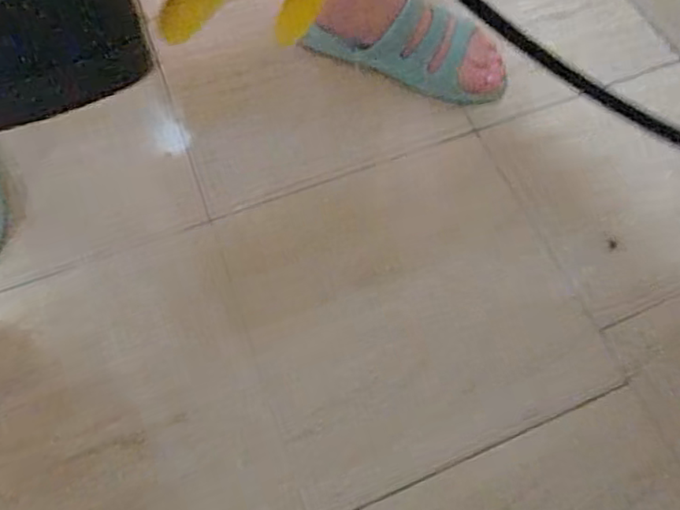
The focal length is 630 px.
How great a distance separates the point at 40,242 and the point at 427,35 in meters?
0.463

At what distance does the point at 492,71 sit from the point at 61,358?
0.536m

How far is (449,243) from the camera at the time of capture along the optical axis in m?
0.674

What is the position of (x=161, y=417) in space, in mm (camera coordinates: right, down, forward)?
(-170, 155, 640)

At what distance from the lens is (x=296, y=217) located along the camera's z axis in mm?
718

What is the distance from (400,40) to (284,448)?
453 millimetres

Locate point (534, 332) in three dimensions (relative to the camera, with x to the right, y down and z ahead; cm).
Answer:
(19.4, 7.6, 61.8)

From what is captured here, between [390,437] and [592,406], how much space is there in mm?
196

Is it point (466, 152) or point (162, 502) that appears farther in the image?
point (466, 152)

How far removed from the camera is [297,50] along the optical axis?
2.383ft

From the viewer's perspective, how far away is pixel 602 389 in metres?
0.577

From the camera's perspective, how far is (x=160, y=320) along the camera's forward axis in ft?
2.219

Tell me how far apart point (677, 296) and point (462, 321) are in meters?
0.214

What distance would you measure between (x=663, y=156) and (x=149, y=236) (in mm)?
568

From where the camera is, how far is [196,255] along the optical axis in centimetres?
70.4

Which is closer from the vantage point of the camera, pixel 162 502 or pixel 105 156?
pixel 162 502

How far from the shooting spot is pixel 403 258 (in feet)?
2.253

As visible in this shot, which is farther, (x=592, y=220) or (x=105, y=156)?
(x=105, y=156)

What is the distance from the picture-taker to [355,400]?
2.162 ft

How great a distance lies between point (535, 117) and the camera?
67.7 centimetres

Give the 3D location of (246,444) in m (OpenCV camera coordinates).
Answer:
(-0.090, 0.184, 0.642)
